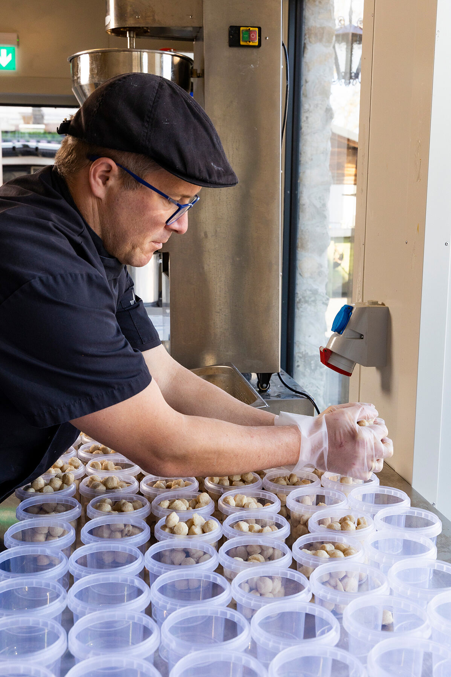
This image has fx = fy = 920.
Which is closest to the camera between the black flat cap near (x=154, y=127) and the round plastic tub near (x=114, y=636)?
round plastic tub
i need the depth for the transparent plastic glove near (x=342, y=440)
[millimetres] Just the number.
1454
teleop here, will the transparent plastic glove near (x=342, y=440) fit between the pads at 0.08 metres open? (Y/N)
N
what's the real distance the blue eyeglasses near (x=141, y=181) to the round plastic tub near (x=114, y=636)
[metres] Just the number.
0.634
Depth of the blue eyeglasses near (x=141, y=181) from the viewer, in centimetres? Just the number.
135.2
